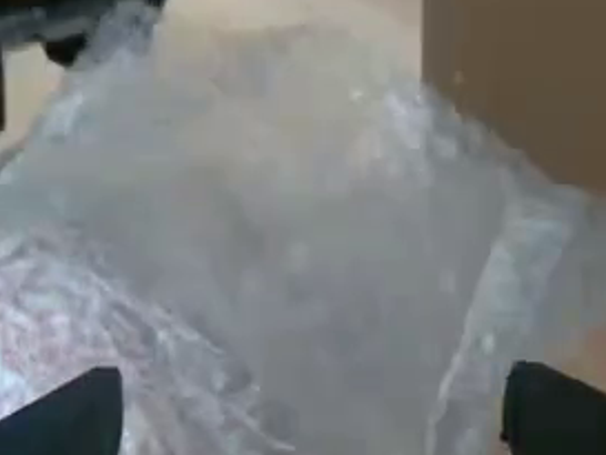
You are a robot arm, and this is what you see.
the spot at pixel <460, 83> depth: 10.1 inches
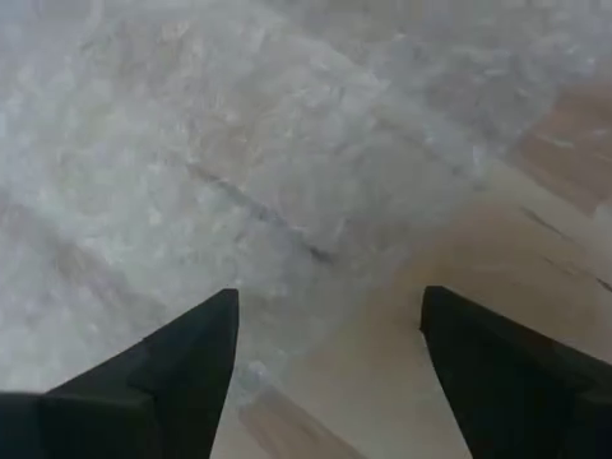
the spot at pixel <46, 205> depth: 5.0 inches
